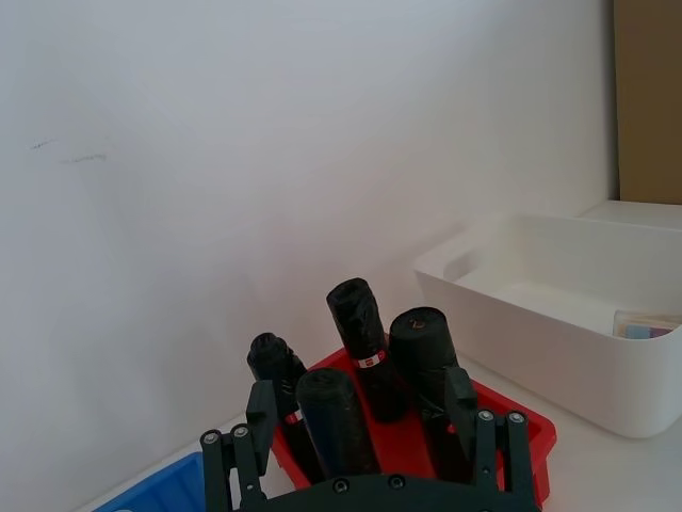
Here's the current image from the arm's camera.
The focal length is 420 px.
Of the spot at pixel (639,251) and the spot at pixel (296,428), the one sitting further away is the spot at pixel (639,251).
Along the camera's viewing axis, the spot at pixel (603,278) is 51 cm out.
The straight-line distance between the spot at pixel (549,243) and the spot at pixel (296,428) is 41 cm.
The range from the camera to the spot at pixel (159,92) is 44 cm.
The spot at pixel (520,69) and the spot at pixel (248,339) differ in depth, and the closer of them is the spot at pixel (248,339).
